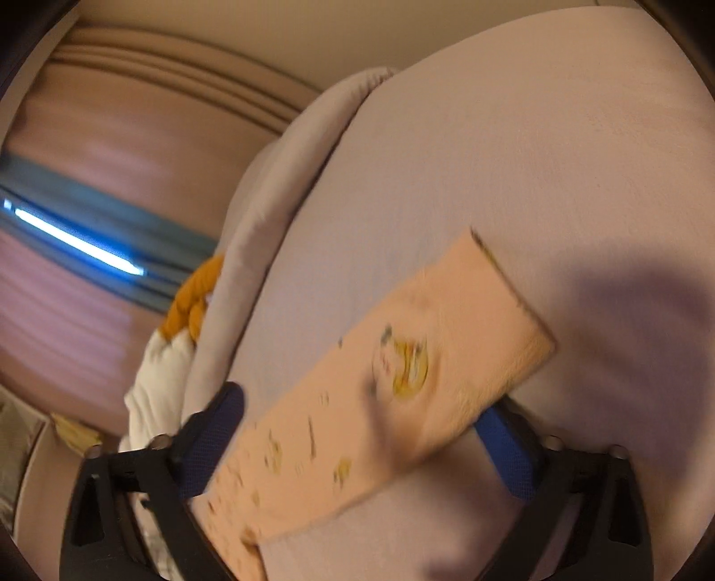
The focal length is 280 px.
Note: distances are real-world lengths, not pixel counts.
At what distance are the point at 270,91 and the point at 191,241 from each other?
2.500 feet

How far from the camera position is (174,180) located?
2.975 ft

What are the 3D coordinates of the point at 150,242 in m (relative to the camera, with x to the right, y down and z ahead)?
(-0.922, -0.290, 0.946)

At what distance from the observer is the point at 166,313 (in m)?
1.085

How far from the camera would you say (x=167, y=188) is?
0.907 metres

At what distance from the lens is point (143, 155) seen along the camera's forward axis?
0.792m

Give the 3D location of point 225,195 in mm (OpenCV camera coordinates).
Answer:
(-578, -491, 1026)

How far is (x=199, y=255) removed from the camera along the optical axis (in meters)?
1.079

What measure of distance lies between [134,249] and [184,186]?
36.6 cm

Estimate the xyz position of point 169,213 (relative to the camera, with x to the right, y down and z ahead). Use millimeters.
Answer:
(-832, -415, 953)

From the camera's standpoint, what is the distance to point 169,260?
100.2 centimetres

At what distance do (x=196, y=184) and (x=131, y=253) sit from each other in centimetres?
44.0

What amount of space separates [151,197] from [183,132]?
0.314 m

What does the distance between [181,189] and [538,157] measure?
1272 mm

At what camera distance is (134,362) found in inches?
42.55

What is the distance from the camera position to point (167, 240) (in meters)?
0.996

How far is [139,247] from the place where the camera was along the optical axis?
3.048 feet

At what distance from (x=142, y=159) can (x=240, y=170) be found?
0.486 m
